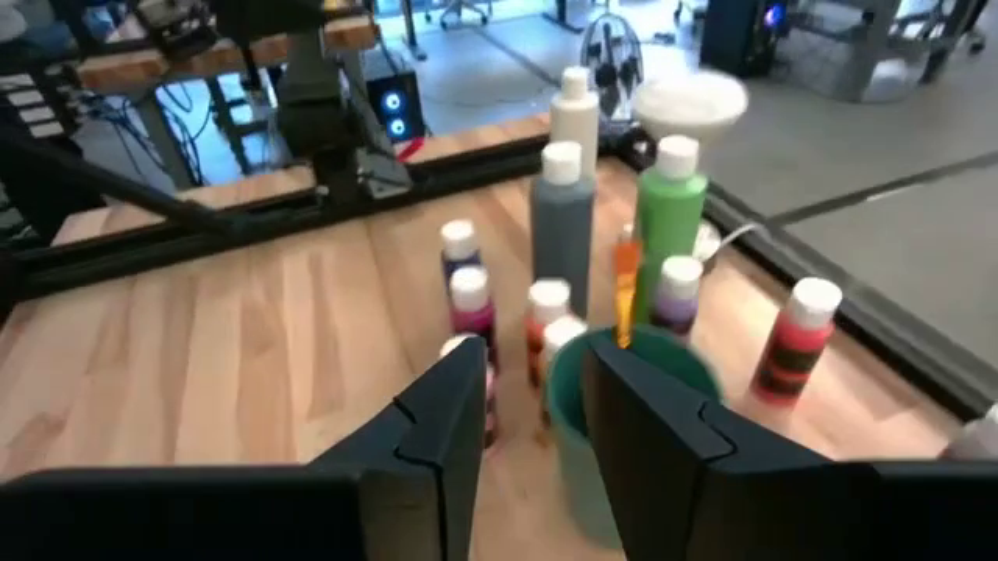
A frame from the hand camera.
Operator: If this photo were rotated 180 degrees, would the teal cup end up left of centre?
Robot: Yes.
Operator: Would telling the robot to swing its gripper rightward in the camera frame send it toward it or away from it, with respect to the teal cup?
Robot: Toward it.
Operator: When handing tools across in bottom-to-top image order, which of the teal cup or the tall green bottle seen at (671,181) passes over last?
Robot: The tall green bottle.
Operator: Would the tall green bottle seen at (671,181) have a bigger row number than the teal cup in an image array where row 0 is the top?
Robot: No.
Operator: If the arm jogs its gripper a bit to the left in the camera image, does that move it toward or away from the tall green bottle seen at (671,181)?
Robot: Away from.
